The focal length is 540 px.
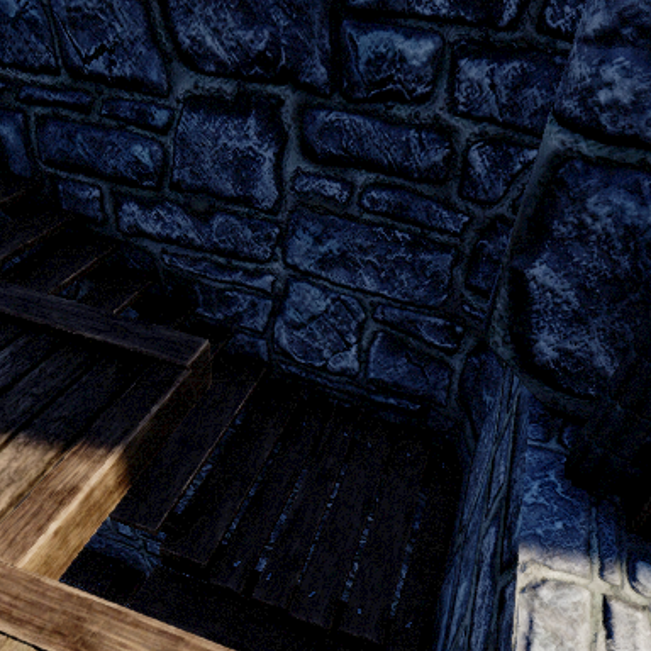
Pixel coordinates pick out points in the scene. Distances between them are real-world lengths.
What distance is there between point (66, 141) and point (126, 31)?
1.01m

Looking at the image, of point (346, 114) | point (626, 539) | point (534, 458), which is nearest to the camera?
point (626, 539)

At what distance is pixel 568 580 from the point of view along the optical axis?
1.57 meters

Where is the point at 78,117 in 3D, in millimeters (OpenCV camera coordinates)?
(-1743, -1450, 4051)

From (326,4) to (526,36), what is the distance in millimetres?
1083

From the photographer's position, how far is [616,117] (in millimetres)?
1538

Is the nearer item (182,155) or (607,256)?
(607,256)

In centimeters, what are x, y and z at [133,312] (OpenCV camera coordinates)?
(-172, -9, 496)

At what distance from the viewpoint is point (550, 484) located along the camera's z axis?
6.13 ft

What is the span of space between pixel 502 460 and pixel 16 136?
13.8ft

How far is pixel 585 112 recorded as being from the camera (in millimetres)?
1587

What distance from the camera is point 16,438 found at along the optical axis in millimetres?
1834

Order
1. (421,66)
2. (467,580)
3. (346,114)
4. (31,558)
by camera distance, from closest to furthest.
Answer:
(31,558)
(467,580)
(421,66)
(346,114)

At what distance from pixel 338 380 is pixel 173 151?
2138 mm

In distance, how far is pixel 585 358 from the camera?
6.33ft

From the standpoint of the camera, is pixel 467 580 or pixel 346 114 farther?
pixel 346 114

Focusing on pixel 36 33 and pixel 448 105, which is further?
pixel 36 33

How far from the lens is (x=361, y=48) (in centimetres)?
318

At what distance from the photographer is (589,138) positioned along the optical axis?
1594 mm

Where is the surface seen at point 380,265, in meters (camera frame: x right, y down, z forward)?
(0.40, -0.41, 3.86)

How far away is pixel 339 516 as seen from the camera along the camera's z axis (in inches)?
148

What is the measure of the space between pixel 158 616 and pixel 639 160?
3.35 m

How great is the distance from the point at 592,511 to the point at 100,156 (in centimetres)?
396
